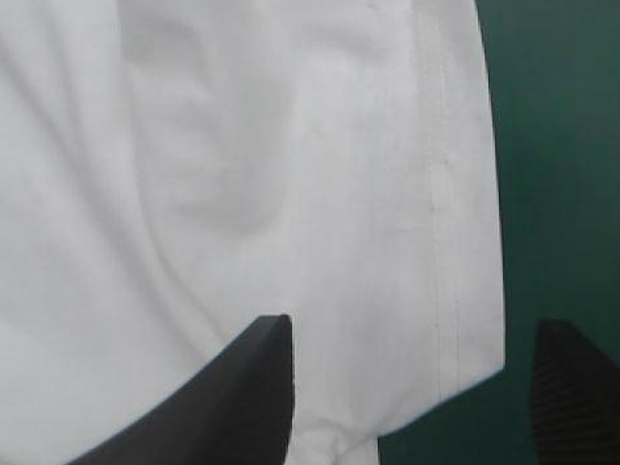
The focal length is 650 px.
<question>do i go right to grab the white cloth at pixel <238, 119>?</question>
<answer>no</answer>
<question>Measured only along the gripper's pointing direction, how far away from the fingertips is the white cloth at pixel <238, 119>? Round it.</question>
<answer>approx. 11 centimeters</answer>
